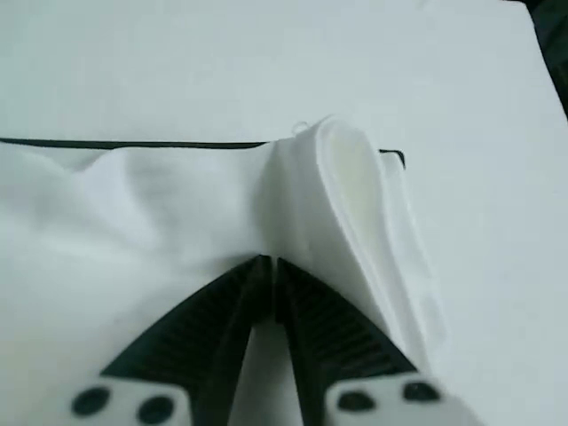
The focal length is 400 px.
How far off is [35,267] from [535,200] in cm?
25.1

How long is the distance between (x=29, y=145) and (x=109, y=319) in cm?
7.4

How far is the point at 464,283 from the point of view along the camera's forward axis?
205 mm

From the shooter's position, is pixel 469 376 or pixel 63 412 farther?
pixel 469 376

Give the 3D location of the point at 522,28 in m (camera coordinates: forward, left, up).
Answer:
(0.277, -0.167, 0.123)

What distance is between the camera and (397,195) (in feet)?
0.609

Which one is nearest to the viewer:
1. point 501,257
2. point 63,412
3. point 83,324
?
point 63,412

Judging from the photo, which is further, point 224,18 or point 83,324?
point 224,18

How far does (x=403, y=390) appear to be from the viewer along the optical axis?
0.077 metres

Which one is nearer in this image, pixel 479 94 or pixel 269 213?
pixel 269 213

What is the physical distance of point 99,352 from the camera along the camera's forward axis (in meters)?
0.136

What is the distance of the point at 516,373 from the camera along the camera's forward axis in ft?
0.652

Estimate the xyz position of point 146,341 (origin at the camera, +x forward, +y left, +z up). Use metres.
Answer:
(0.093, 0.030, -0.031)

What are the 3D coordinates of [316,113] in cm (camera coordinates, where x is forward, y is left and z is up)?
(20.4, -1.9, 4.8)

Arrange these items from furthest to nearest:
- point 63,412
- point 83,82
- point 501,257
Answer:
point 501,257 > point 83,82 > point 63,412

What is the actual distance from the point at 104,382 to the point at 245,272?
0.181 ft

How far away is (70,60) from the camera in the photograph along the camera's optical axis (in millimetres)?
176

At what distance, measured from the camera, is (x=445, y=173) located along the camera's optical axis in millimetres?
220

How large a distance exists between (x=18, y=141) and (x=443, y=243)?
0.647 feet

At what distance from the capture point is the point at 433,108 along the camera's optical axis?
0.754 feet

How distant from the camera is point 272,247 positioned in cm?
15.0

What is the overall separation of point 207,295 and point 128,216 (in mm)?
47

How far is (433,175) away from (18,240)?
0.628ft
